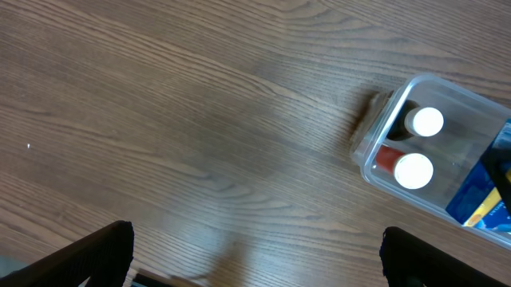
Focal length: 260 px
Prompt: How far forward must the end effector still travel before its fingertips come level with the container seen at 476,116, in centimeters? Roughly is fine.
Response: Around 25cm

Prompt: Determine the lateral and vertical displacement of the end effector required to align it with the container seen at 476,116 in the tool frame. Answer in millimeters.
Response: Right by 287mm, down by 43mm

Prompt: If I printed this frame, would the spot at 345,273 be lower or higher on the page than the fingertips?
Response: Lower

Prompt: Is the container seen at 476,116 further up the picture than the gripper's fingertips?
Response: Yes

